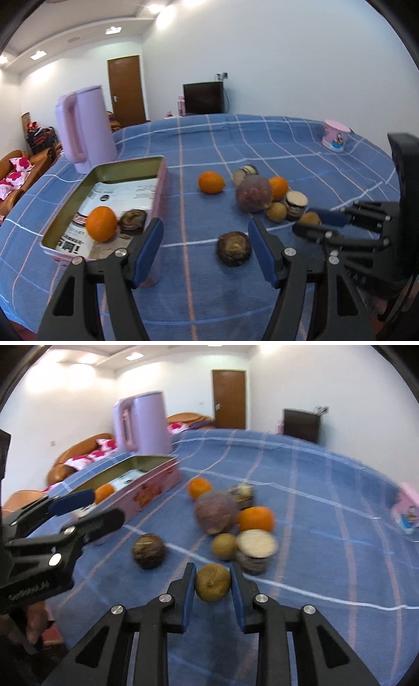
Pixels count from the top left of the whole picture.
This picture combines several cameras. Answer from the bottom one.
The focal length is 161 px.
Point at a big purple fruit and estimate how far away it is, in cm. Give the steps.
Pixel: (216, 512)
Endpoints: (195, 518), (238, 505)
Size in pixels = √((238 − 195)² + (518 − 505)²) = 45 px
Physical size ≈ 4.5 cm
Distance = focal length × physical size / size in pixels = 161 × 4.5 / 45 = 16.1 cm
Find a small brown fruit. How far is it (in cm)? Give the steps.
Pixel: (224, 546)
Endpoints: (221, 534), (226, 560)
Size in pixels = √((226 − 221)² + (560 − 534)²) = 26 px
Physical size ≈ 2.5 cm
Distance = focal length × physical size / size in pixels = 161 × 2.5 / 26 = 15.5 cm
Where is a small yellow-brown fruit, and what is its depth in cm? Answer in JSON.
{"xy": [212, 582], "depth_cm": 10.1}
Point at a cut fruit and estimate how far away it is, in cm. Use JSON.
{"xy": [257, 548], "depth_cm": 12.9}
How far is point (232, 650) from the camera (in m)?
0.090
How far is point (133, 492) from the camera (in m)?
0.204
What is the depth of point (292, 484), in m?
0.269
